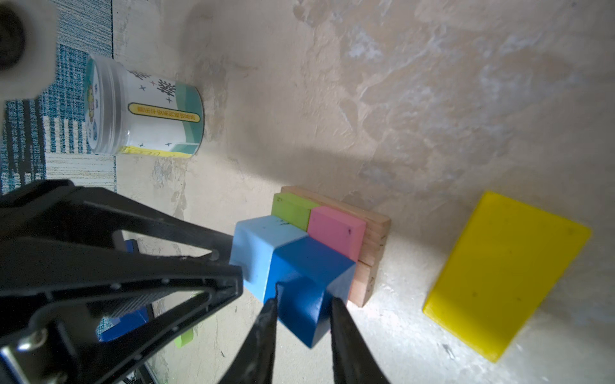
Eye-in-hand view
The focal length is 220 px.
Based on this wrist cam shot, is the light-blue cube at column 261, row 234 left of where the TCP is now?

Yes

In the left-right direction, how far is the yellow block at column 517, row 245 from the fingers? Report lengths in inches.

Around 3.3 in to the right.

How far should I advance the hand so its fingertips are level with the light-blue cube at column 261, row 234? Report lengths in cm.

2.9 cm from the fingertips.

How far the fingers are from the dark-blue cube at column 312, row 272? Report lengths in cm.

I estimate 1.9 cm.

